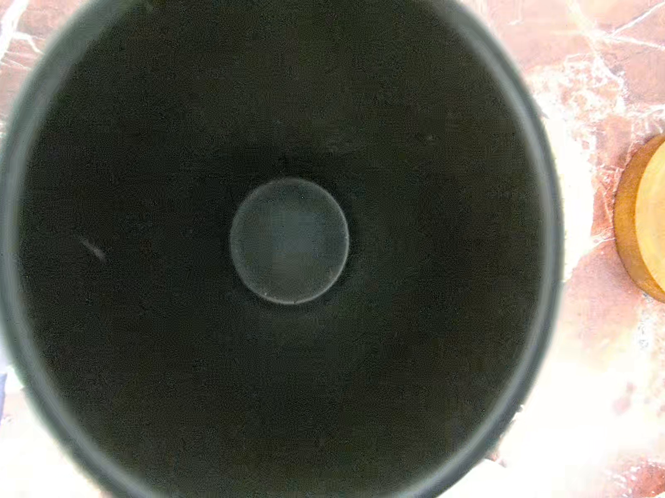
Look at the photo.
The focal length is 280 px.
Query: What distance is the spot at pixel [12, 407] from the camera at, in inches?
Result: 5.2 in.
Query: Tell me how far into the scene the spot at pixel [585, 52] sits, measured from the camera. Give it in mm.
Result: 186 mm.
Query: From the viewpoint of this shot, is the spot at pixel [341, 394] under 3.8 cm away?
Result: No.
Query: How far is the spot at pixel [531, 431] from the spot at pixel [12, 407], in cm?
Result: 29.4 cm.
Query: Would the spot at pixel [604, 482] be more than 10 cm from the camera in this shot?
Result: Yes.
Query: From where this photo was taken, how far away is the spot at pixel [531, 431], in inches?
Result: 7.2 in.
